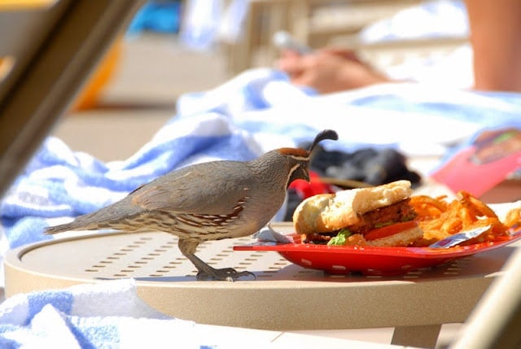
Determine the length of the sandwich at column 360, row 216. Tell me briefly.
Roughly 11 cm at its longest.
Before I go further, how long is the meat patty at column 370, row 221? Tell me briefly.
It's 10 cm long.
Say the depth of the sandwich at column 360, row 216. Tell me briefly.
Around 120 cm.
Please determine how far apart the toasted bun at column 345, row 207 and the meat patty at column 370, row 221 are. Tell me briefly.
The distance is about 3 cm.
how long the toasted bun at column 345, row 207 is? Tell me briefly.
11 cm end to end.
